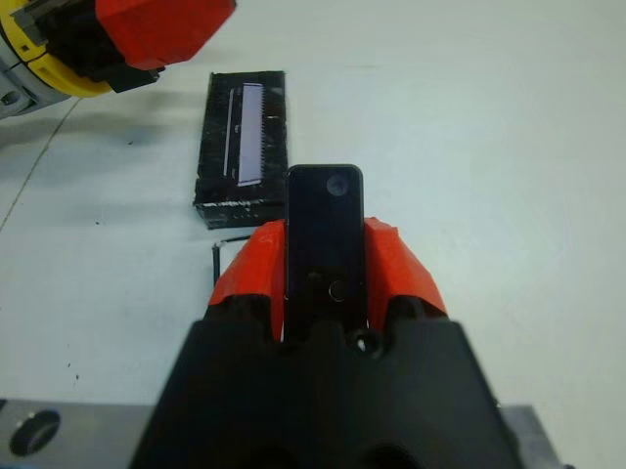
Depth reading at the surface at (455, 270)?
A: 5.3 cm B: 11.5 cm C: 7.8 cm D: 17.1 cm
D: 17.1 cm
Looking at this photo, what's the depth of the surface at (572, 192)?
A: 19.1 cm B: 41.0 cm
A: 19.1 cm
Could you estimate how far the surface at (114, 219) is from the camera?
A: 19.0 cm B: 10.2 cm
A: 19.0 cm
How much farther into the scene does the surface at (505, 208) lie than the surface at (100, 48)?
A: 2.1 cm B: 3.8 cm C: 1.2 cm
B: 3.8 cm
